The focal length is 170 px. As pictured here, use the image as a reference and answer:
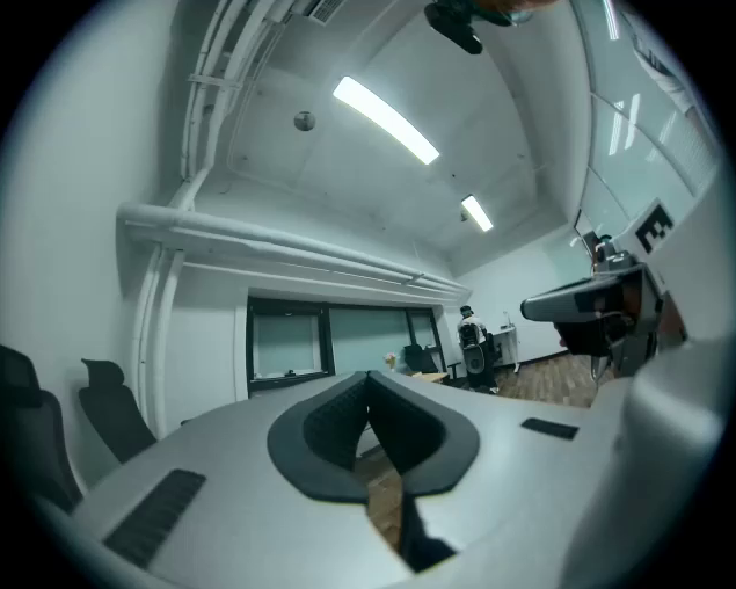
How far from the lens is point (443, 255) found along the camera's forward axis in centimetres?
452.8

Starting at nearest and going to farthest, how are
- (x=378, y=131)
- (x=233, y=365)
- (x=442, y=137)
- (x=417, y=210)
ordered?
1. (x=233, y=365)
2. (x=378, y=131)
3. (x=442, y=137)
4. (x=417, y=210)

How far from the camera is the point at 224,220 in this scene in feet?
3.10

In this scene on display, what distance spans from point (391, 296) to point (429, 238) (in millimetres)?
1969

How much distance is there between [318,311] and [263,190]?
1.54 m

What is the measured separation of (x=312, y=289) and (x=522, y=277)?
4.24 m

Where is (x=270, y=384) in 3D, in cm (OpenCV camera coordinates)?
(-94.8, 88.3, 147.3)

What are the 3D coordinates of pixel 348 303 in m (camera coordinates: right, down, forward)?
(-0.271, 0.120, 2.379)

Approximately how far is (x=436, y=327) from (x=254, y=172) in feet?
13.58

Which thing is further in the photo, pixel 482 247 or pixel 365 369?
pixel 482 247

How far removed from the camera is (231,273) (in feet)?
4.38

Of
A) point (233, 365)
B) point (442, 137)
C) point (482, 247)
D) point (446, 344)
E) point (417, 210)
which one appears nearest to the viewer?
point (233, 365)

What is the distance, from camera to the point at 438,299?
3593mm

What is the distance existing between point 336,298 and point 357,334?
2.078 feet

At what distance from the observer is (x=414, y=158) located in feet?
6.18

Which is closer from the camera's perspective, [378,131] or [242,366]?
[242,366]

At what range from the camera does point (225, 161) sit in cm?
125.3

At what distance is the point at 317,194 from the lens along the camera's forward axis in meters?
2.12

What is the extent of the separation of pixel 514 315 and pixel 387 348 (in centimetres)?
298.7

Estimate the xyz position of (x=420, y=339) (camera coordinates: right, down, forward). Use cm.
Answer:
(101.2, 87.1, 326.2)

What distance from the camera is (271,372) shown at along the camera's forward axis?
1573mm

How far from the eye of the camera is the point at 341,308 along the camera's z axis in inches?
93.45

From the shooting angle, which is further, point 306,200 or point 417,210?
point 417,210
